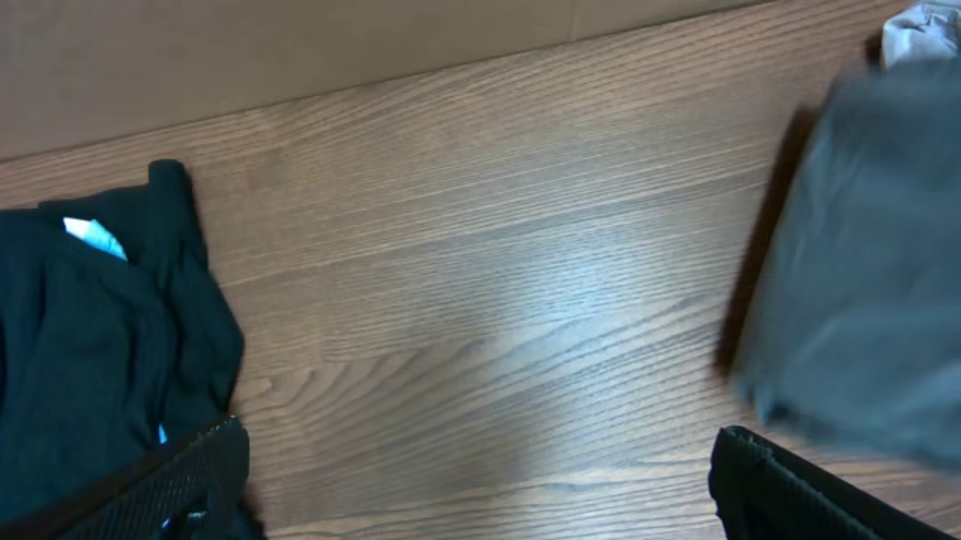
Can you tell me the distance from the gripper's fingers to the black garment seen at <849, 354>?
Options: 0.982 meters | 0.628 meters | 1.535 meters | 0.402 meters
0.402 meters

